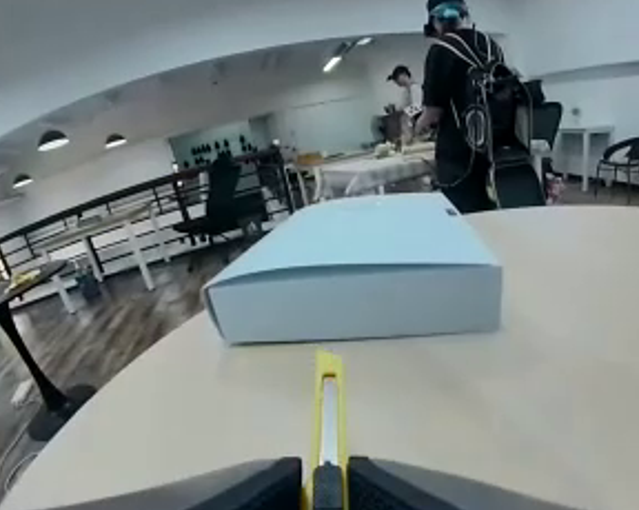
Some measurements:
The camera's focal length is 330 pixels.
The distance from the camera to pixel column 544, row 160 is 192 centimetres.
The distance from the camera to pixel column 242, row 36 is 351 centimetres.
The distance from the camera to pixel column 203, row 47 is 343 centimetres.
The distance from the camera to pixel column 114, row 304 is 282 centimetres.
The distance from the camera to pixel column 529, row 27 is 385 centimetres.
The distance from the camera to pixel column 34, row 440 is 118 centimetres.
